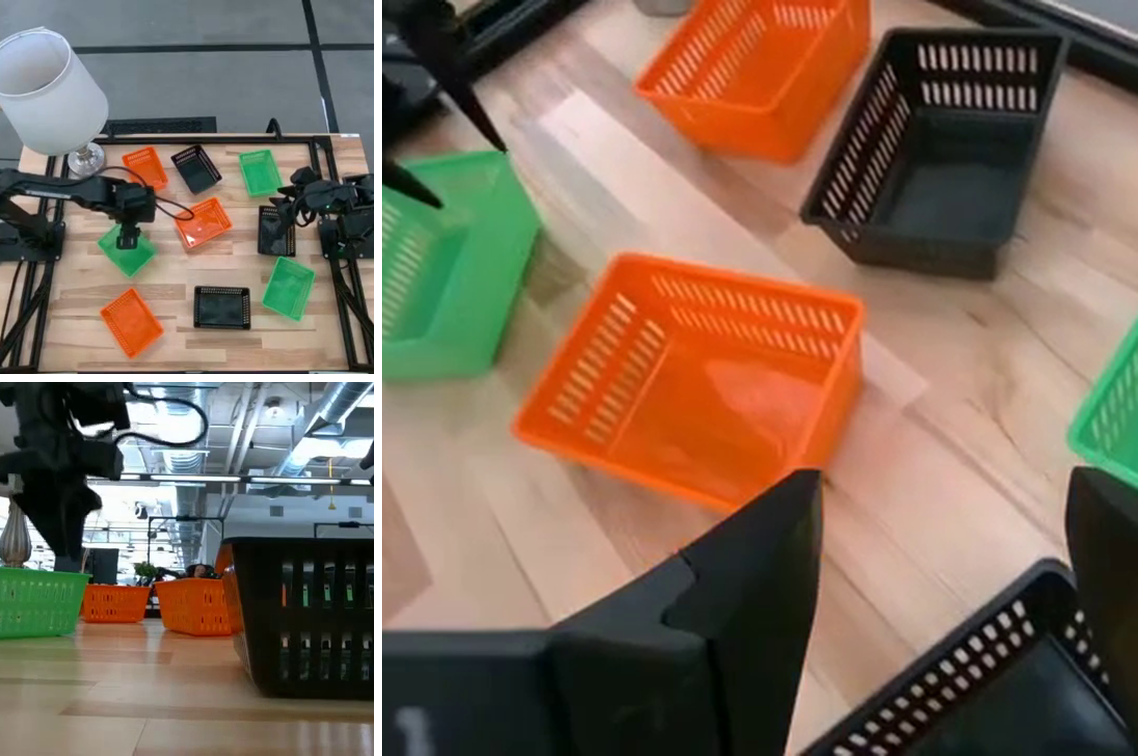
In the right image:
**In terms of depth, which comes first from the camera: the green basket at (413,280) or the point at (557,506)?**
The point at (557,506), by the look of it.

**I want to know how far the point at (1128,557) is from the camera. (in m)**
Around 0.076 m.

**How far off is the point at (418,36) from whoever took this picture, in m?**
It's about 0.372 m away.

**what depth is the point at (544,74) at
(in m)**
It's 0.644 m away.

**Tell me the distance between the camera and the point at (676,147). (in m)**
Its depth is about 0.523 m.

